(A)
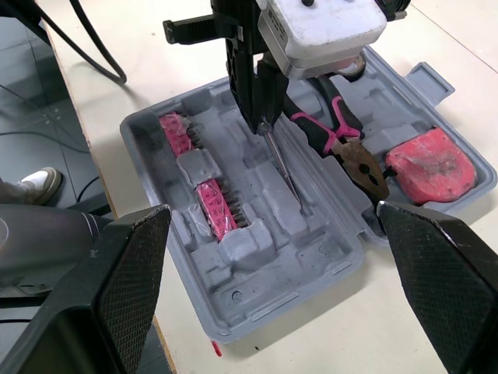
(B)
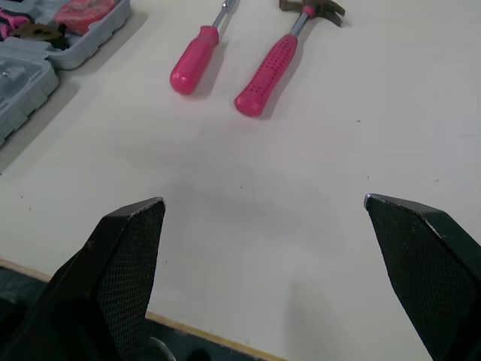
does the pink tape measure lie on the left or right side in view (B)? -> Left.
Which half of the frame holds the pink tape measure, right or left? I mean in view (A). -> Right.
